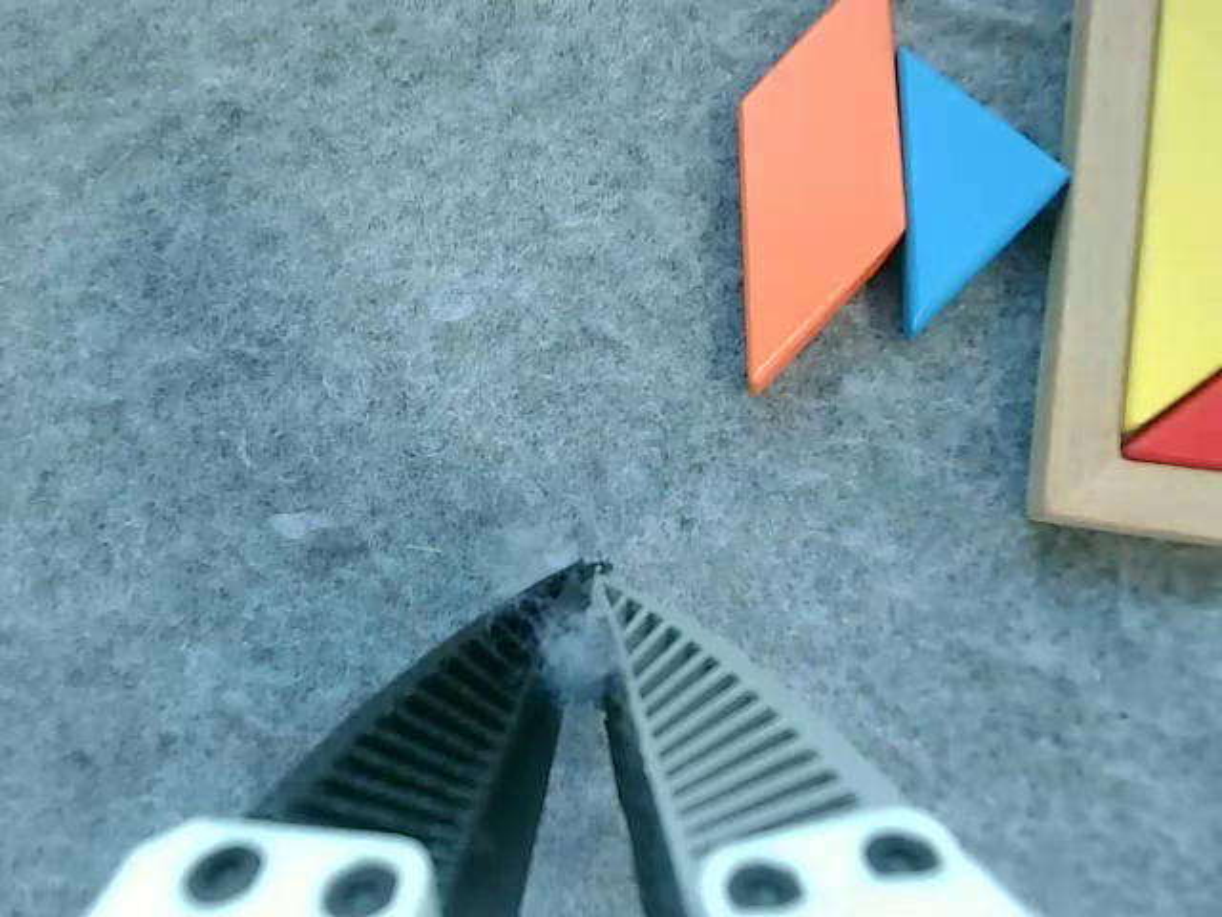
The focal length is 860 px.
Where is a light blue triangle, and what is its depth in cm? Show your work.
Position in the image: (965, 182)
Edge pixels: (908, 191), (1063, 187)
Span in pixels = √((1063 − 908)² + (191 − 187)²) = 155 px
Real span ≈ 2.2 cm
Depth = focal length × real span / span in pixels = 860 × 2.2 / 155 = 12.2 cm
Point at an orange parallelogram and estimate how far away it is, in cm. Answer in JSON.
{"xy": [821, 182], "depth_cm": 13.6}
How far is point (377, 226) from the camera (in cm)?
15.8
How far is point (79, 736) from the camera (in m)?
0.151
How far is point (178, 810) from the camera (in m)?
0.146
